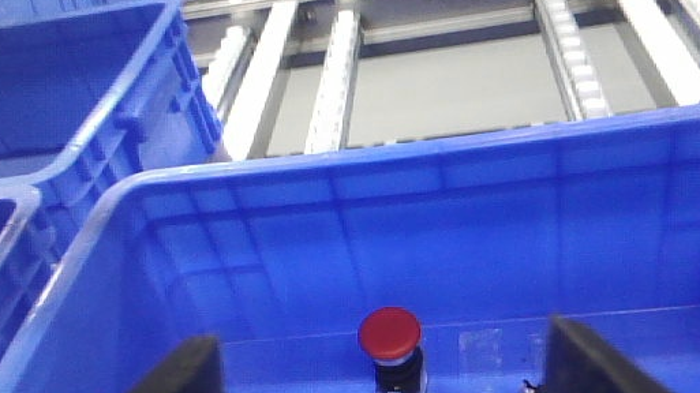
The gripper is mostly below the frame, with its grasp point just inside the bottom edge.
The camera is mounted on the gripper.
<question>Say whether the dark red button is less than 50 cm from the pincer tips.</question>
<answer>yes</answer>
